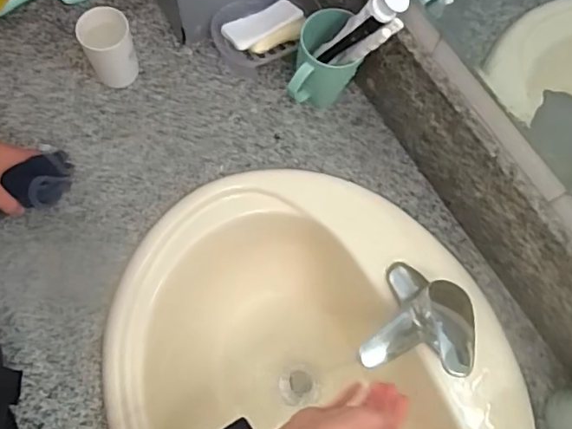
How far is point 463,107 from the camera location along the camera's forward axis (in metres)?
0.57

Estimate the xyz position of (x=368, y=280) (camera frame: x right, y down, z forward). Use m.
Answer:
(0.101, 0.081, 0.663)

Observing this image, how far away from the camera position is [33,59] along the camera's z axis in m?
0.71

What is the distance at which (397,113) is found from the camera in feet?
2.26

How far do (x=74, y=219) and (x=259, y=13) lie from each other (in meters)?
0.37

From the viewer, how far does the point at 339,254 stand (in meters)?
0.68

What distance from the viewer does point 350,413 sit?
0.50 metres

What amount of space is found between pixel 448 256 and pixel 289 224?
20.2 cm

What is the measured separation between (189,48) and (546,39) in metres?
0.52

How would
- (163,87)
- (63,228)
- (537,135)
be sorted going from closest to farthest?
(537,135)
(63,228)
(163,87)

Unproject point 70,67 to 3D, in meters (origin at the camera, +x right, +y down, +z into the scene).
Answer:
(-0.298, -0.204, 0.708)

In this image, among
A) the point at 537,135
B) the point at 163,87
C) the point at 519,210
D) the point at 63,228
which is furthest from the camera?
the point at 163,87

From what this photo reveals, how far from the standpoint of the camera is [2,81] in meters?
0.69

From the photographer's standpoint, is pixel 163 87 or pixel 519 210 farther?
pixel 163 87

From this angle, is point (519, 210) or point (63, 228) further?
point (63, 228)

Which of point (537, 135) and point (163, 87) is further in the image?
point (163, 87)

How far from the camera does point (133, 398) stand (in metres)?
0.59

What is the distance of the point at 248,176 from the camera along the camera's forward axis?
0.68 metres

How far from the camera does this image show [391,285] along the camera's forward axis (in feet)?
2.12

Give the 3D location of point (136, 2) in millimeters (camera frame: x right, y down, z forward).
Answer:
(-217, -309, 747)

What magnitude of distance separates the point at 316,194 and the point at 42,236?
0.35 m

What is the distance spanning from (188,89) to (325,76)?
0.20 m

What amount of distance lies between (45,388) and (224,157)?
0.35 meters
